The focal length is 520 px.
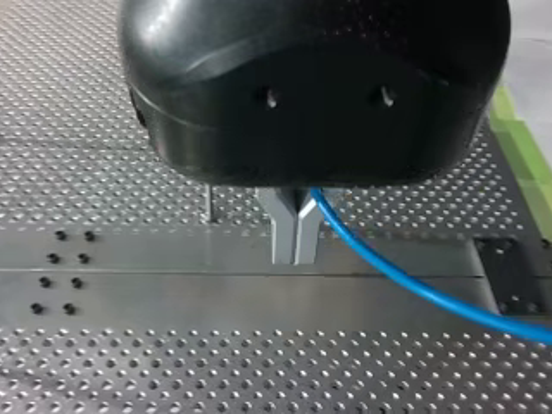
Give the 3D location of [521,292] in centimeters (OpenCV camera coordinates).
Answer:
(25.0, 8.7, 54.4)

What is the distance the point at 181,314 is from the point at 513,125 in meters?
0.526

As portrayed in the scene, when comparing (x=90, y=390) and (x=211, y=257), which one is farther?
(x=211, y=257)

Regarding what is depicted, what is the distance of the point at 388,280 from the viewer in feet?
1.790

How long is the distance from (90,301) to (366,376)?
27.1 cm

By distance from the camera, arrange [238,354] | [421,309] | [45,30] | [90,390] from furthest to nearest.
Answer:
[45,30] → [421,309] → [238,354] → [90,390]

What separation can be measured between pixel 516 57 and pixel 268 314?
2.038ft

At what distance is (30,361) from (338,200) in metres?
0.365

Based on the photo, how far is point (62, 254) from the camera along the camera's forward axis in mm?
536

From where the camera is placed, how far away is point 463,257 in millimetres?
573

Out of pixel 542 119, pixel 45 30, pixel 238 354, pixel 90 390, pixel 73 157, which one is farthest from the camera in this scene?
pixel 45 30

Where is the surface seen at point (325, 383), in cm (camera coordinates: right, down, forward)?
(4.3, 15.6, 46.1)

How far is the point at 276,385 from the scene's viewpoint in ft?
1.503

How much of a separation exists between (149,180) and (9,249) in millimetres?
169

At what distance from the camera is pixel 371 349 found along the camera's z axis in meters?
0.490

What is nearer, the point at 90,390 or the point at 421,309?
the point at 90,390

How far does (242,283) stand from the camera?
0.531 m

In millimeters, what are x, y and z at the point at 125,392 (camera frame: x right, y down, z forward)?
(-129, 159, 442)

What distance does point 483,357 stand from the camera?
0.491m

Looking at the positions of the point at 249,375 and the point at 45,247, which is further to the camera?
the point at 45,247

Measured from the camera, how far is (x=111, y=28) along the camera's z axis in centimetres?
84.0

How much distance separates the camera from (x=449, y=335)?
506mm

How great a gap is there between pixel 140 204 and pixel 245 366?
229mm
